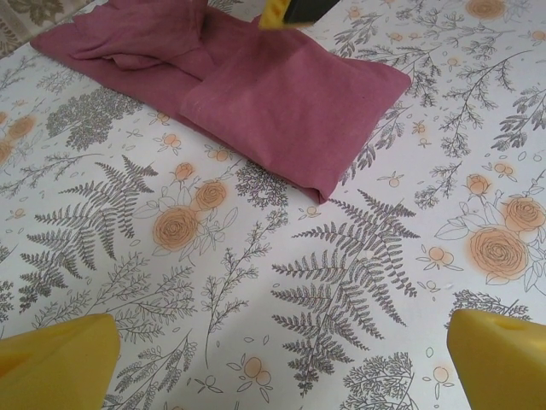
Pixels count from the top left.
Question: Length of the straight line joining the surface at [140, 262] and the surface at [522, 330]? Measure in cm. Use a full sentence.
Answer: The Euclidean distance from the surface at [140, 262] to the surface at [522, 330] measures 25.9 centimetres.

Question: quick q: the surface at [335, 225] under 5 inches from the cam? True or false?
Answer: false

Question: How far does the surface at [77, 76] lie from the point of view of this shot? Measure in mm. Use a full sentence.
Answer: The depth of the surface at [77, 76] is 397 millimetres.

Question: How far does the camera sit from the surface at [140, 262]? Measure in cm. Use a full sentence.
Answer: The surface at [140, 262] lies at roughly 27.2 centimetres from the camera.

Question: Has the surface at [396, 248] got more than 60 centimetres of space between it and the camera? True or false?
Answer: false

